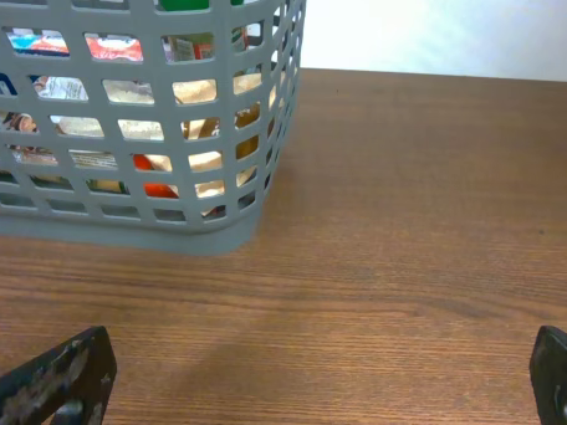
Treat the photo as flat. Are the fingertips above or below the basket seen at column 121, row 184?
Below.
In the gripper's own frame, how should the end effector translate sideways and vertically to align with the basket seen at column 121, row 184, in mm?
137 millimetres to the left, 30 millimetres down.
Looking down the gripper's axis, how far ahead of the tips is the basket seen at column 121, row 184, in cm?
About 17.4 centimetres.
